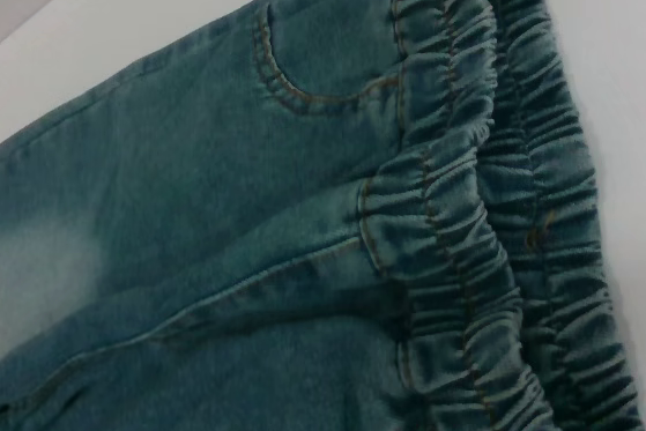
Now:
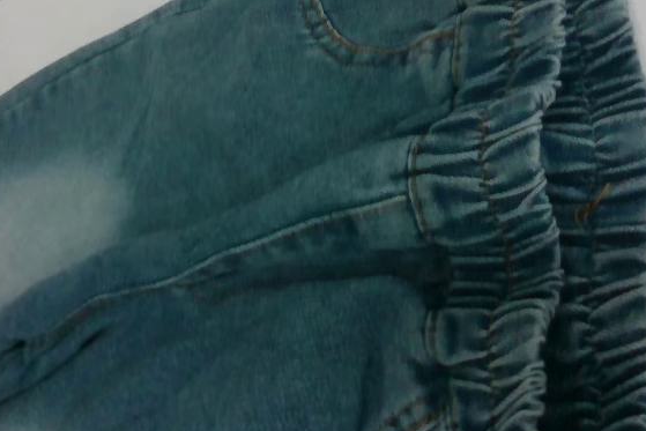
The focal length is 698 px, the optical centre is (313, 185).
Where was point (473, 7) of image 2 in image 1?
[413, 55]
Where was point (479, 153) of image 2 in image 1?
[422, 191]
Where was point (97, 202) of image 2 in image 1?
[73, 262]
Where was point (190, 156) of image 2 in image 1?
[160, 211]
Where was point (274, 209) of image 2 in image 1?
[239, 258]
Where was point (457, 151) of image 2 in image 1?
[401, 191]
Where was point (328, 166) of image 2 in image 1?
[287, 214]
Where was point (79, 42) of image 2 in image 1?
[49, 106]
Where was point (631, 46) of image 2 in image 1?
[561, 78]
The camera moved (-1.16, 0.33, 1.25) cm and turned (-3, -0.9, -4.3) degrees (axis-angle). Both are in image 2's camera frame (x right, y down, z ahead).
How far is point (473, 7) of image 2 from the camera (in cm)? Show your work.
In image 1: (413, 55)
Lens distortion: small
Corrected for the turn = (413, 55) rotated by (3, 0.9, 4.3) degrees = (436, 25)
Parallax in x = 436 - 473 = -37 px
Pixels from centre = 436 - 313 = 123 px
Depth = (focal length * move right - pixels from centre * move ahead) / parallax = (698 * (-1.16) - 123 * 1.25) / (-37) = (-809.68 - 153.75) / (-37) = -963.43 / (-37) = 26.0 cm
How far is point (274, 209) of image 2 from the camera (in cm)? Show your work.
In image 1: (239, 258)
Lens distortion: small
Corrected for the turn = (239, 258) rotated by (3, 0.9, 4.3) degrees = (246, 216)
Parallax in x = 246 - 274 = -28 px
Pixels from centre = 246 - 313 = -67 px
Depth = (focal length * move right - pixels from centre * move ahead) / parallax = (698 * (-1.16) - (-67) * 1.25) / (-28) = (-809.68 - (-83.75)) / (-28) = -725.93 / (-28) = 25.9 cm
